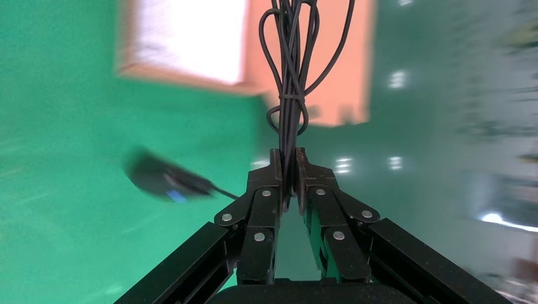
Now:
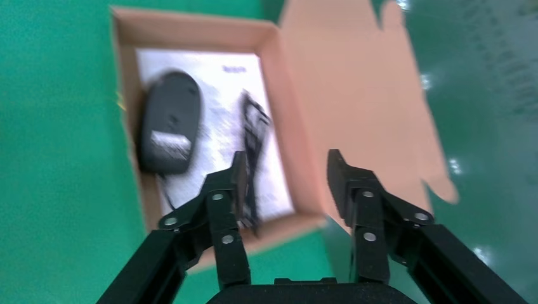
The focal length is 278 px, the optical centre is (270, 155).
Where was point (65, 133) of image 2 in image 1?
out of view
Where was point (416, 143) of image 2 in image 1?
[351, 80]
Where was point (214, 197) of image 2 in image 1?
on the gripper
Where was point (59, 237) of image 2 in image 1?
[42, 26]
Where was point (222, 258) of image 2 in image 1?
on the gripper
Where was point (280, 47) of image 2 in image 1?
out of view
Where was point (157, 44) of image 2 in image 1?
out of view
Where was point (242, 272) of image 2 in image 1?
on the gripper
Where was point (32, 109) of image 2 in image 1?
out of view
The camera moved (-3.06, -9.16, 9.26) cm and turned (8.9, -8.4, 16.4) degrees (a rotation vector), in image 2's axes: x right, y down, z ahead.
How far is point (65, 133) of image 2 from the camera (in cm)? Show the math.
Same point in image 1: out of view, so can't triangulate
Depth ~ 25.4 cm
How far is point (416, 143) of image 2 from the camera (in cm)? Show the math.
Same point in image 1: (351, 80)
Lens distortion: small
Corrected for the turn = (351, 80) rotated by (-8.9, 8.4, -16.4) degrees = (374, 96)
Shift in y = 96 - 143 = -47 px
Pixels from centre = 96 - 155 = -59 px
Depth = (focal length * move down - pixels from centre * move ahead) / shift = (278 * (-9.16) - (-59) * 9.26) / (-47) = (-2546.48 - (-546.34)) / (-47) = -2000.14 / (-47) = 42.6 cm
